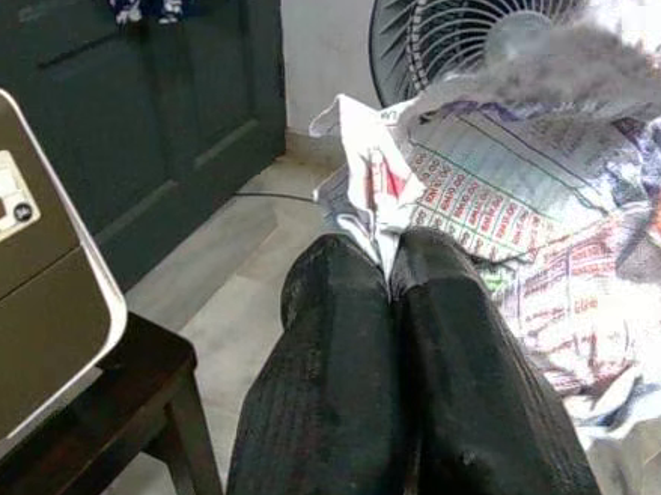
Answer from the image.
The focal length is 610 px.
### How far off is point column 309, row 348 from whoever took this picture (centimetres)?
The depth is 6.6 cm.

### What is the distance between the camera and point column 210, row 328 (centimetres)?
Maybe 112.7 cm.

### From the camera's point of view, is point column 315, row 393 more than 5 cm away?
Yep.

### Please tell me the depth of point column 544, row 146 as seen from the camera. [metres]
The camera is 0.132 m from point column 544, row 146.

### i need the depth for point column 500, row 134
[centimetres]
13.0 cm or so.

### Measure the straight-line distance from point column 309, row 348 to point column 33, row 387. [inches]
Around 15.9 in.

